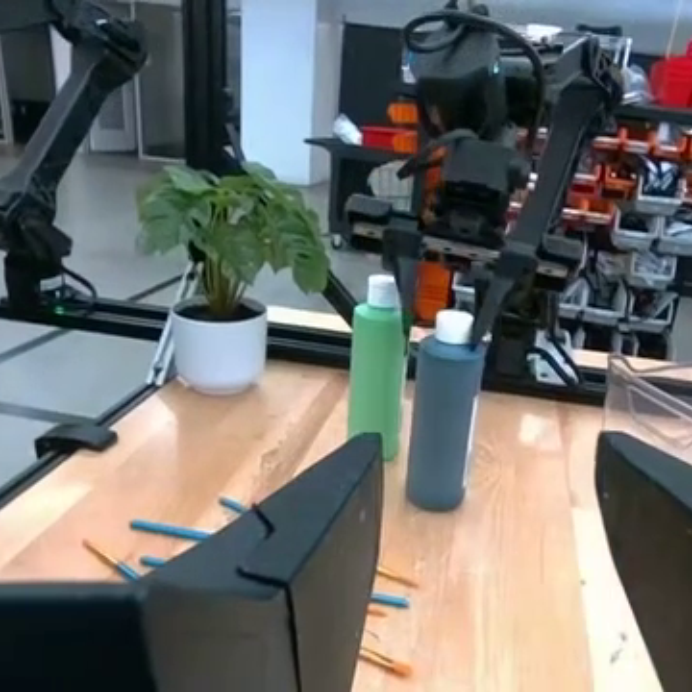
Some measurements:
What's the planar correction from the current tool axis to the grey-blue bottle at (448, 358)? right 0.1 inches; down 4.3 inches
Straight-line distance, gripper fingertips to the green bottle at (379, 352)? approximately 16.4 inches
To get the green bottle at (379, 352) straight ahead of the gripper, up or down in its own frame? down
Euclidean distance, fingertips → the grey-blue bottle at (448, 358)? approximately 13.5 inches
